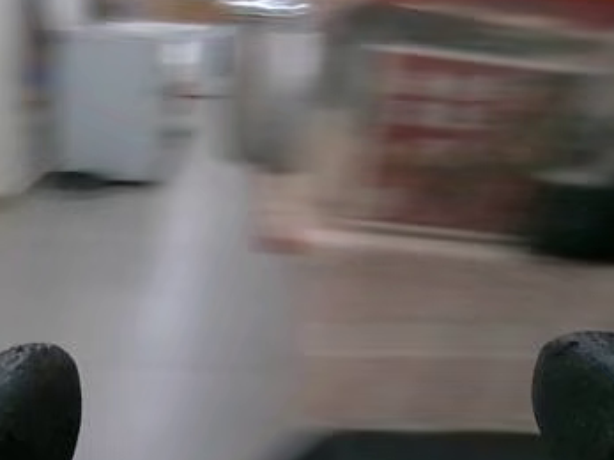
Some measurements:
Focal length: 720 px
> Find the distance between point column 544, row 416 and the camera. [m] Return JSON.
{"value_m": 0.098}
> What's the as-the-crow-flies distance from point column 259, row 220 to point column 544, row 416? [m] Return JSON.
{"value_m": 0.620}
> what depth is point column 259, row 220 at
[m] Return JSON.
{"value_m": 0.713}
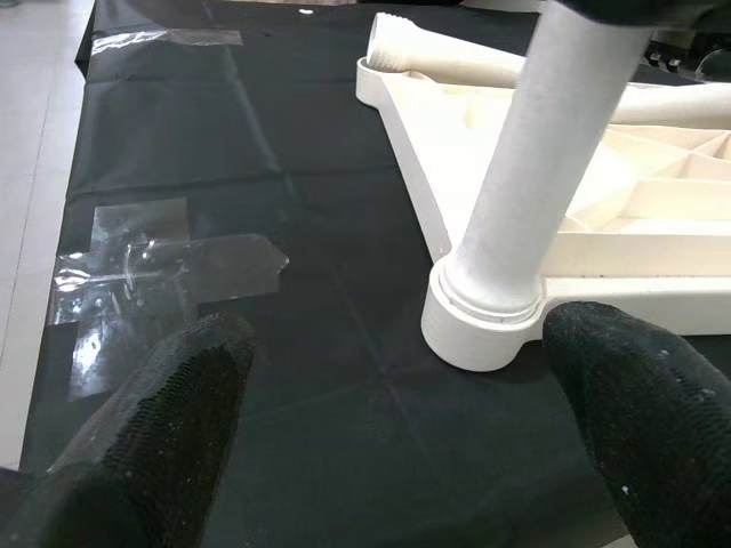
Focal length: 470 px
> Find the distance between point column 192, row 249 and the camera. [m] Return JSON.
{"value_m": 0.276}
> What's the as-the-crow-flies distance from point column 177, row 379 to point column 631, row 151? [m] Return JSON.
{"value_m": 0.418}
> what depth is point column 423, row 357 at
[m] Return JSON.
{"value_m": 0.234}
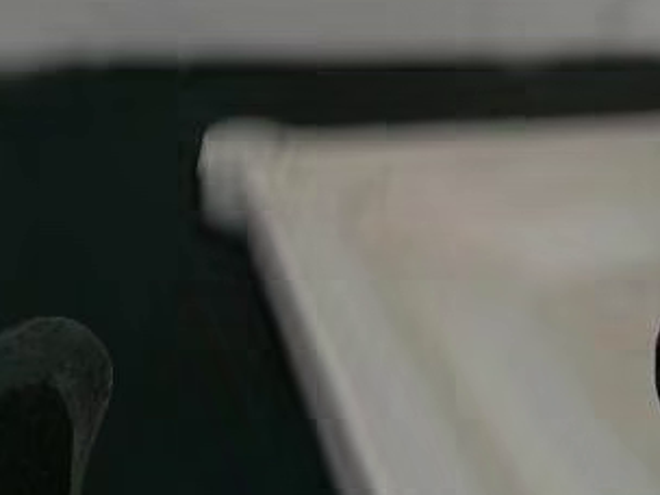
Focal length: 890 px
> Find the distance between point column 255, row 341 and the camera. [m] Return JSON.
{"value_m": 0.422}
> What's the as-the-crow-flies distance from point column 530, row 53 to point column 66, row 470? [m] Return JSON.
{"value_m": 0.780}
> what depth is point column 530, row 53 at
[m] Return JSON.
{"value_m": 0.810}
